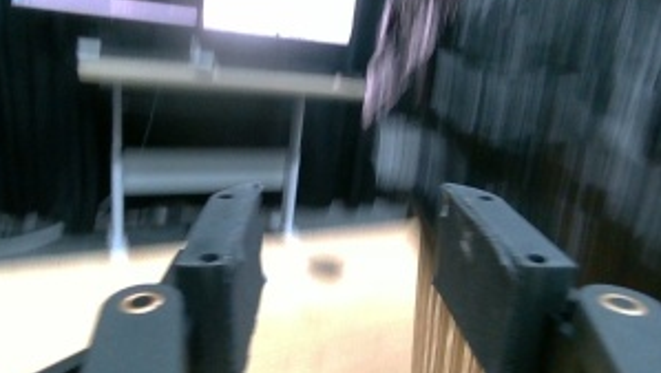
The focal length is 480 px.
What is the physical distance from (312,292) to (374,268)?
110 mm

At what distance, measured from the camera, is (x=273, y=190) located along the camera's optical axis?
220.4 cm

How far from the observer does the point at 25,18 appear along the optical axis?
163.6 centimetres

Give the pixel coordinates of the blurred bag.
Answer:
(606, 120)

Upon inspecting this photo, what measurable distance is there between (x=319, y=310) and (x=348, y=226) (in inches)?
71.82

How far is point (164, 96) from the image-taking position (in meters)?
1.871

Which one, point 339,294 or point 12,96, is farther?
point 12,96

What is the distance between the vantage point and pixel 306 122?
223.2cm

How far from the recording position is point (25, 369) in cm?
34.6

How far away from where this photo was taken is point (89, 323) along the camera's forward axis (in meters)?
0.411

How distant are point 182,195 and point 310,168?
0.619 m

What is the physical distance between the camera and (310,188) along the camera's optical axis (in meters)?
2.374

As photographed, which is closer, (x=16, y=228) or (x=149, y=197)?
(x=16, y=228)

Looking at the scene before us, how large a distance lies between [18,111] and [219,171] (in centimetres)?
77.0

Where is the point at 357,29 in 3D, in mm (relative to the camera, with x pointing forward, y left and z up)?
(2028, -109, 657)

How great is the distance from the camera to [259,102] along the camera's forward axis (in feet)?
6.622

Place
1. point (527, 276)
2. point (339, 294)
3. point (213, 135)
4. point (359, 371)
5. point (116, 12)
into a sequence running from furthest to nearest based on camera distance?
1. point (213, 135)
2. point (116, 12)
3. point (339, 294)
4. point (359, 371)
5. point (527, 276)

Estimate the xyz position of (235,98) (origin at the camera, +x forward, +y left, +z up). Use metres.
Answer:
(1.978, 0.396, 0.367)
